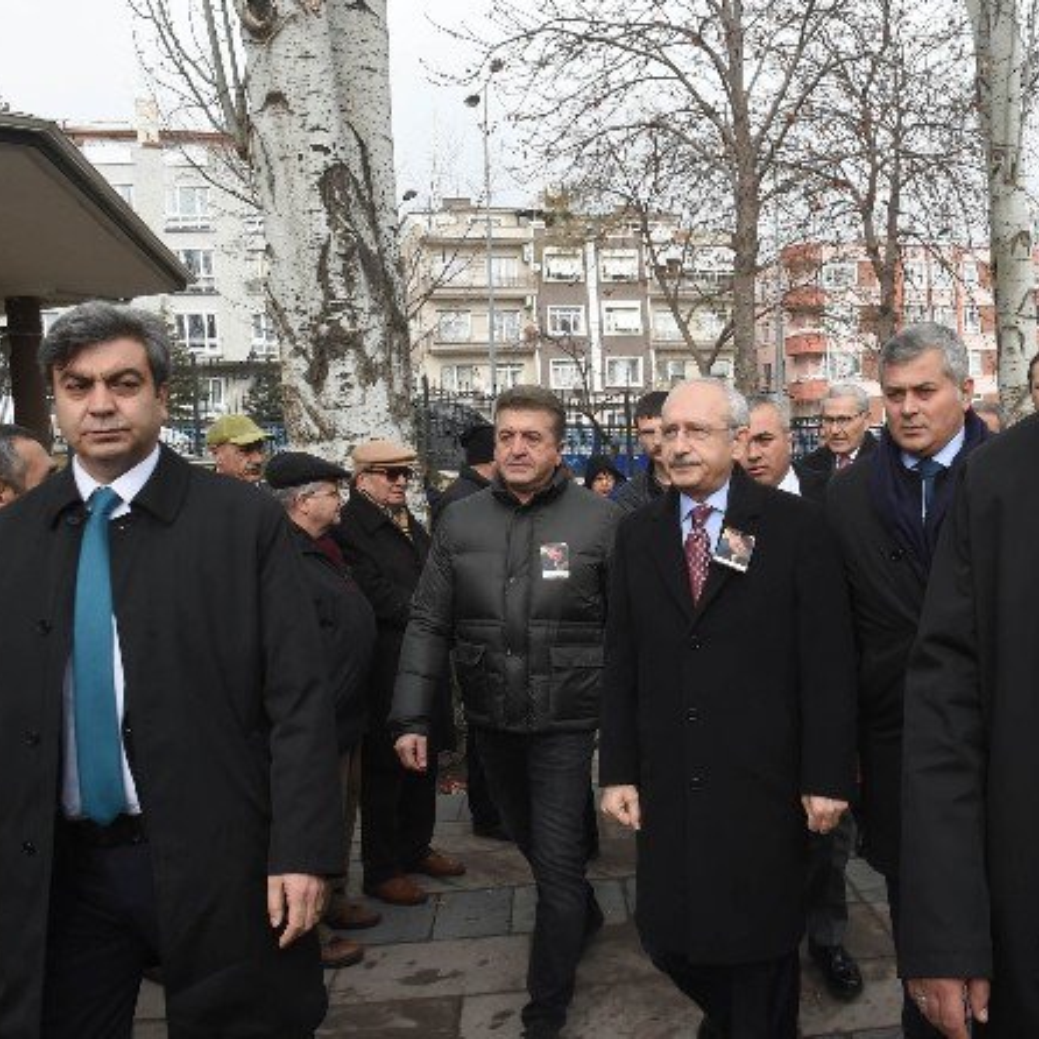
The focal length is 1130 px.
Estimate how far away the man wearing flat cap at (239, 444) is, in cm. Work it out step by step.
Opposite edges: (240, 413), (240, 480)
Actual size ~ 31.2 cm
Size in the image = 480 - 413 = 67 px
Distance from the camera = focal length * actual size / size in the image = 1130 * 31.2 / 67 = 526.2 cm
